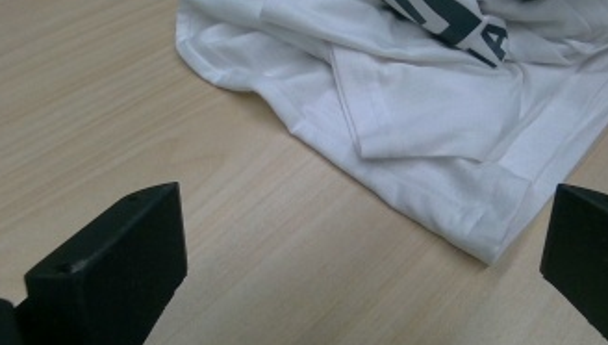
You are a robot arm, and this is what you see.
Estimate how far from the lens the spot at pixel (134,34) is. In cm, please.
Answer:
22.7
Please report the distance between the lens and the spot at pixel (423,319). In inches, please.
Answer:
5.2
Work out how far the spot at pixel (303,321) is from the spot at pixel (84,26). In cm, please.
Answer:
20.6
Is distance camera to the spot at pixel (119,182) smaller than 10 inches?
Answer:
yes
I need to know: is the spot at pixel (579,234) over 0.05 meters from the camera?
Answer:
yes
